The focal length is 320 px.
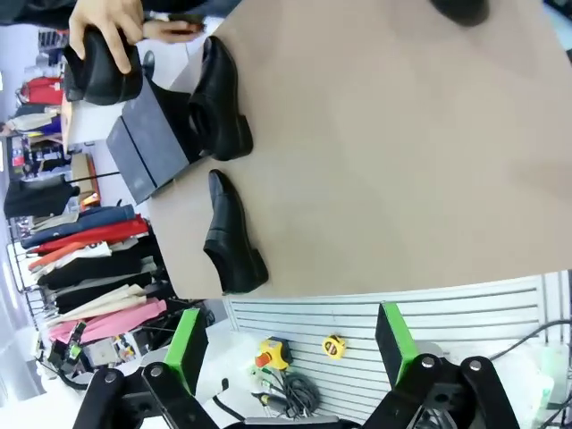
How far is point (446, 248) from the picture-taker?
389mm

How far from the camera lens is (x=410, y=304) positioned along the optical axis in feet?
1.959

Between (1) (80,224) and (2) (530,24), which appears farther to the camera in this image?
(1) (80,224)

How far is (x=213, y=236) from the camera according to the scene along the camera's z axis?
0.653m

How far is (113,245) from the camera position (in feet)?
5.844

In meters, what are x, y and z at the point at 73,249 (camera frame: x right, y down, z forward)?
(-1.232, 0.167, 1.595)

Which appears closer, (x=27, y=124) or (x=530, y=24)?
(x=530, y=24)

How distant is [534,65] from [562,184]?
13.5 cm

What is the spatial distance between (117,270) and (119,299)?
0.181m

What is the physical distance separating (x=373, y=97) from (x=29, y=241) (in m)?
1.995

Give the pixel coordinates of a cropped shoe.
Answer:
(459, 10)

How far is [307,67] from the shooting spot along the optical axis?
1.556ft

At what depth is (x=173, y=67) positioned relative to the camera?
268.8cm

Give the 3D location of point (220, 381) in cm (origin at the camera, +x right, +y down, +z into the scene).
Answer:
(-20.3, 49.7, 90.7)

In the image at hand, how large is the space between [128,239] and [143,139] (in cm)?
129.4

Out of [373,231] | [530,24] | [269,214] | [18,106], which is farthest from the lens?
[18,106]

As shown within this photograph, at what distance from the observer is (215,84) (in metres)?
0.558

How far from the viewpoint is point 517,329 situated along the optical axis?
1.434 ft
